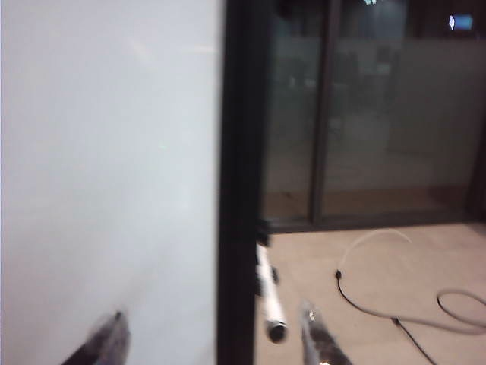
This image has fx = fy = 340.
**distance gripper fingertips→the point located at (269, 296)?**
Looks like 0.213 m.

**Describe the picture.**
A large white panel with a black edge fills the left side, with a loose cable on a pale floor and dark-framed glass panels behind it.

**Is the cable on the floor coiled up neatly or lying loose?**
Lying loose

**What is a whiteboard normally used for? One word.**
Writing

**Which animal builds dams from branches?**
The beaver

